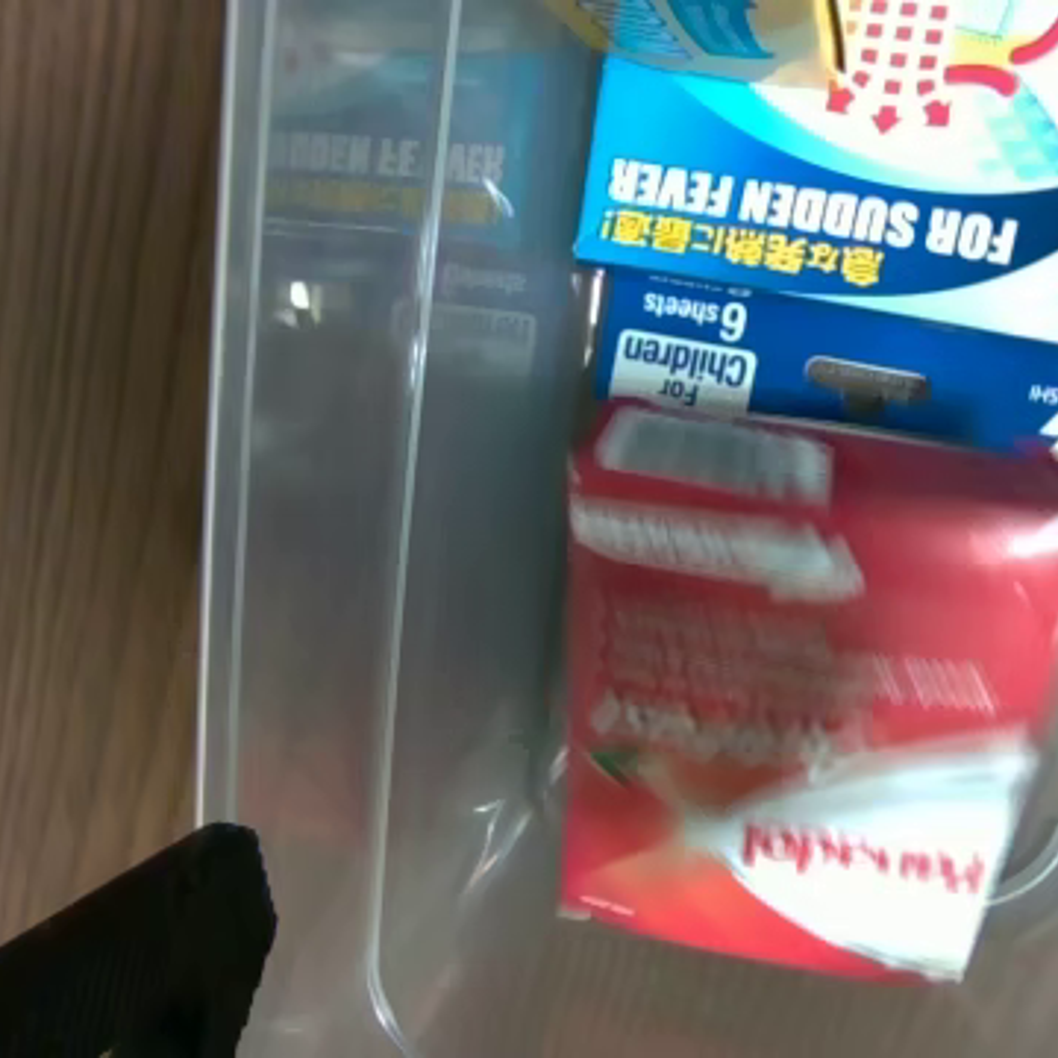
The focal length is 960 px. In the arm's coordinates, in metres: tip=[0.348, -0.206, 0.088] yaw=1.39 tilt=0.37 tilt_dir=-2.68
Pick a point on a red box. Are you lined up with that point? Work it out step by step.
Red box: pixel (836, 577)
Going straight down, the gripper lands at: (707, 719)
Offset right in the image ~ 0.017 m
Offset up in the image ~ 0.022 m
Image right, in the arm's axes = (cos(yaw), sin(yaw)) = (cos(1.39), sin(1.39)) = (0.180, 0.984)
Image up, in the arm's axes = (-sin(yaw), cos(yaw)) = (-0.984, 0.180)
Move = offset right * image right + offset up * image up = 0.017 * (0.180, 0.984) + 0.022 * (-0.984, 0.180) = (-0.019, 0.021) m
New position = tip + move = (0.348, -0.206) + (-0.019, 0.021) = (0.329, -0.185) m
Length of the move = sqrt((-0.019)**2 + 0.021**2) = 0.028 m
Lined up (within 0.02 m)? 0.028 >= 0.02, so no
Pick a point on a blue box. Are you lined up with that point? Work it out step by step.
Blue box: pixel (1033, 186)
Going straight down, the gripper lands at: (707, 719)
Offset right in the image ~ 0.042 m
Offset up in the image ~ 0.077 m
Image right, in the arm's axes = (cos(yaw), sin(yaw)) = (cos(1.39), sin(1.39)) = (0.180, 0.984)
Image up, in the arm's axes = (-sin(yaw), cos(yaw)) = (-0.984, 0.180)
Move = offset right * image right + offset up * image up = 0.042 * (0.180, 0.984) + 0.077 * (-0.984, 0.180) = (-0.068, 0.055) m
New position = tip + move = (0.348, -0.206) + (-0.068, 0.055) = (0.280, -0.151) m
Length of the move = sqrt((-0.068)**2 + 0.055**2) = 0.087 m
Lined up (within 0.02 m)? 0.087 >= 0.02, so no
